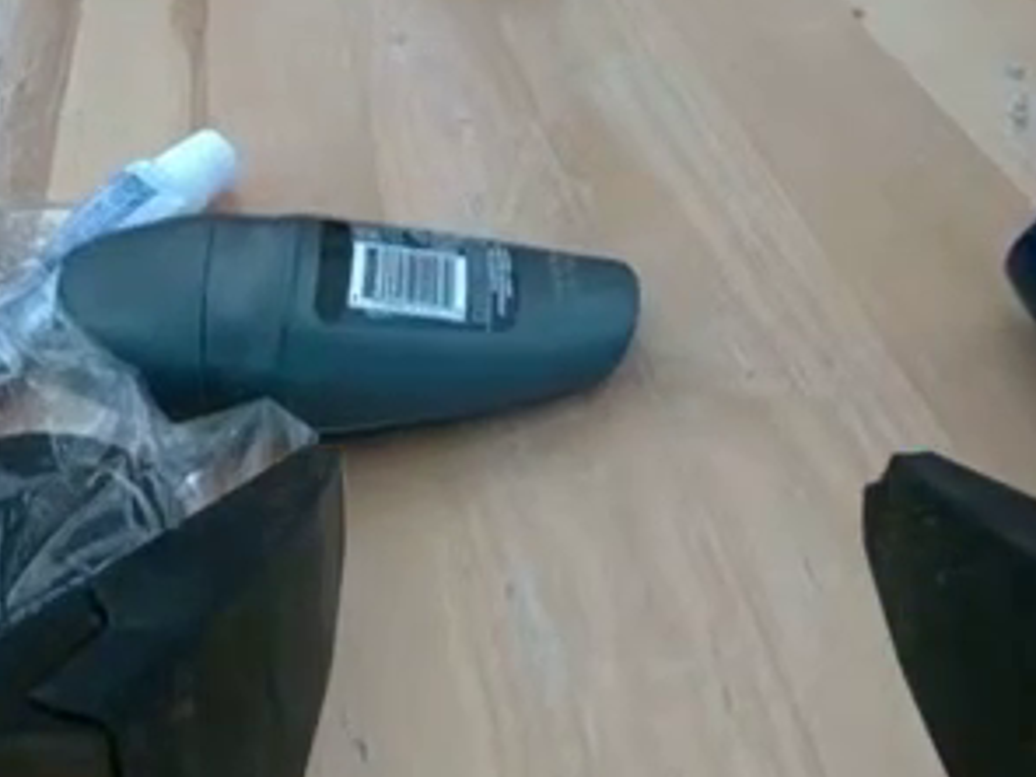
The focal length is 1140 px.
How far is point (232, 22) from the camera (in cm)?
37.9
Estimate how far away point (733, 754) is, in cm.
17.1
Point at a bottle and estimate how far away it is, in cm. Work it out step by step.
Location: (397, 327)
Edge pixels: (61, 295), (617, 359)
Span in pixels = √((617 - 61)² + (359 - 295)²) = 560 px
True span ≈ 10.8 cm
Distance = focal length × true span / span in pixels = 1140 × 10.8 / 560 = 22.0 cm
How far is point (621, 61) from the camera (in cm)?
32.1
